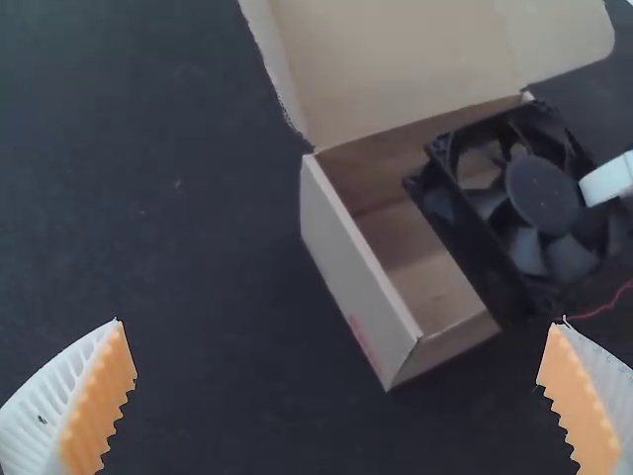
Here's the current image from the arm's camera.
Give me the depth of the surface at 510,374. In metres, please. 0.348 metres.
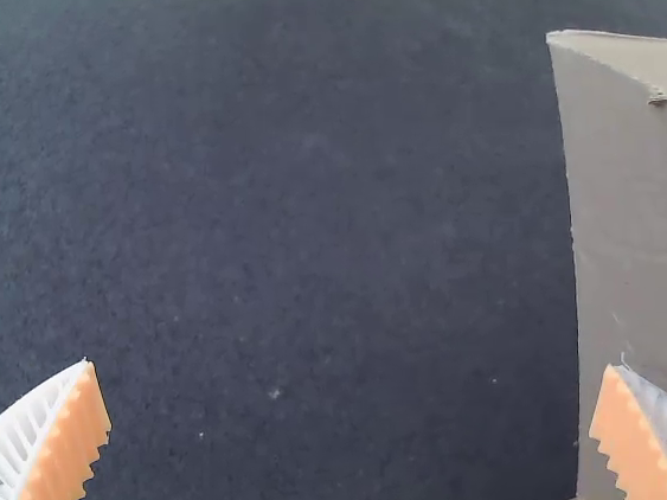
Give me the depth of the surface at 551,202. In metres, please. 0.339 metres.
